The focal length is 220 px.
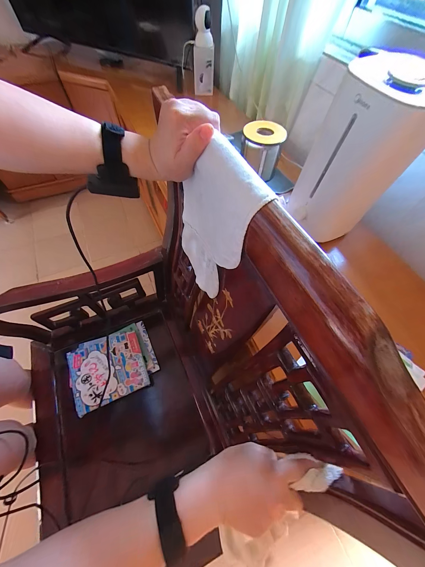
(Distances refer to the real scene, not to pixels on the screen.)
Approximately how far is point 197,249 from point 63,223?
1.38 meters

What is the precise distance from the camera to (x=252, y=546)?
1.090 feet

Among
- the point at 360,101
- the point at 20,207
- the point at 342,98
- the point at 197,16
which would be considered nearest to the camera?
the point at 360,101

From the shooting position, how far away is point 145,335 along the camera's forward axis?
0.74 m

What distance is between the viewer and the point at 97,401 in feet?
2.03

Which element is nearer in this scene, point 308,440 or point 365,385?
point 365,385

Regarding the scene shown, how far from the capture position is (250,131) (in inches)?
24.49

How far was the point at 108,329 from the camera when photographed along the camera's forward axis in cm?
75.8

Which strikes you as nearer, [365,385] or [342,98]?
[365,385]

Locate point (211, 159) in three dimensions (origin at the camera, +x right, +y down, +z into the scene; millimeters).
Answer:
(-1, -131, 227)

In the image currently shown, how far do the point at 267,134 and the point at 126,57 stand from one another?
0.81 m

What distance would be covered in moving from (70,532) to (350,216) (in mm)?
721

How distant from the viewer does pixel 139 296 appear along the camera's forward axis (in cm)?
73.3

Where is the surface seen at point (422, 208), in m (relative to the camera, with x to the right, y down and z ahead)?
(0.565, -0.202, 0.580)

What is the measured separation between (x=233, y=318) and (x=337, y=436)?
0.627 feet

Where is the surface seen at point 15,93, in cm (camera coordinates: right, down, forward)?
(-19.1, -18.4, 20.9)

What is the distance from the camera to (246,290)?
28.3cm

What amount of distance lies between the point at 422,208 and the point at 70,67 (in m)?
1.54

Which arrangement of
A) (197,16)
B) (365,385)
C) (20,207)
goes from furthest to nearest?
1. (20,207)
2. (197,16)
3. (365,385)

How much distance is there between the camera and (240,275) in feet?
0.90

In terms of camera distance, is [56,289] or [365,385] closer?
[365,385]

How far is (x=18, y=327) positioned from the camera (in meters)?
0.61

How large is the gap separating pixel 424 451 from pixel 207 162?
28.1cm
